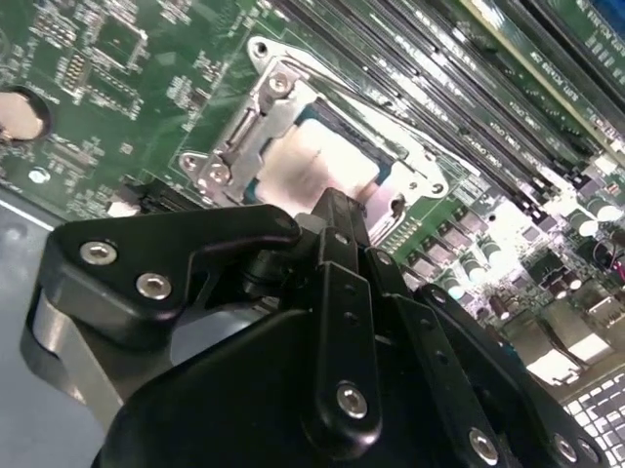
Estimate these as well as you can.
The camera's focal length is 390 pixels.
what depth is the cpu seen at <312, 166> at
16.2 cm.
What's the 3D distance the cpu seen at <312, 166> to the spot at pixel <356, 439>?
11.9 cm.
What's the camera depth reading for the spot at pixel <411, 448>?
6.9 cm.
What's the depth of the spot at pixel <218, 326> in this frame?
20.7 cm.
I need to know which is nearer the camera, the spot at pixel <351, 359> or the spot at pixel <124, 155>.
The spot at pixel <351, 359>.
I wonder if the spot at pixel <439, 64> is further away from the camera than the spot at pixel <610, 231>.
No.
